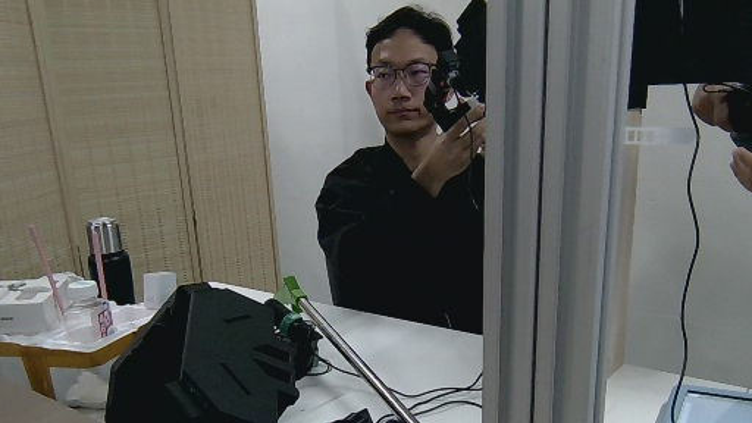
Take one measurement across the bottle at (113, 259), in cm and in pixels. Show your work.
Real size ≈ 7.2 cm
Edges: (88, 263), (130, 258)
Size in the image = √((130 - 88)² + (263 - 258)²) = 42 px
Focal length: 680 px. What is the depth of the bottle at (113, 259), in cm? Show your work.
Depth = focal length · real size / size in the image = 680 · 7.2 / 42 = 116.6 cm
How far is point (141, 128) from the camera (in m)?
2.099
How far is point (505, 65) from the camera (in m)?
0.324
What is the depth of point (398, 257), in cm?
138.7
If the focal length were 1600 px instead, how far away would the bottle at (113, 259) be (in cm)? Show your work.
Depth = focal length · real size / size in the image = 1600 · 7.2 / 42 = 274.3 cm
